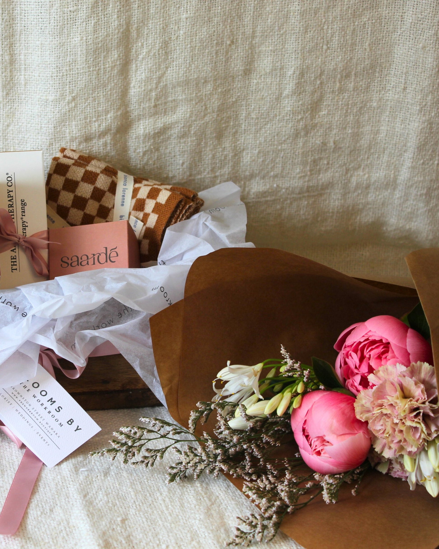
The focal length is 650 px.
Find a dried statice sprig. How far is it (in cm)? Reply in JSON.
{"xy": [239, 452], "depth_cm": 56.4}
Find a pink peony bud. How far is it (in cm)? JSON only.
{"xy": [377, 350], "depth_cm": 53.6}
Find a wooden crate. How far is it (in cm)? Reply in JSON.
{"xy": [107, 385], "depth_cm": 68.0}
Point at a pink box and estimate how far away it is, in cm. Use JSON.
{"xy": [91, 248], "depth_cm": 71.1}
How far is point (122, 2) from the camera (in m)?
0.73
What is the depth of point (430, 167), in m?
0.81
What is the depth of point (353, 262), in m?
0.89
